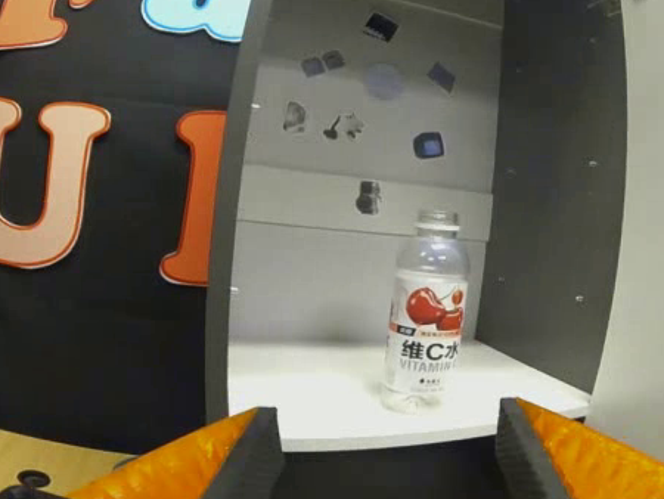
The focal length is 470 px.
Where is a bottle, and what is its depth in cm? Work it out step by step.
Location: (428, 273)
Opposite edges: (389, 307), (464, 315)
Size in pixels = √((464 - 389)² + (315 - 307)²) = 75 px
Physical size ≈ 6.4 cm
Distance = focal length × physical size / size in pixels = 470 × 6.4 / 75 = 40.1 cm
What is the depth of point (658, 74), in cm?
37.3
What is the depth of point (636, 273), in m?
0.370
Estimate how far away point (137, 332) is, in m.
0.626
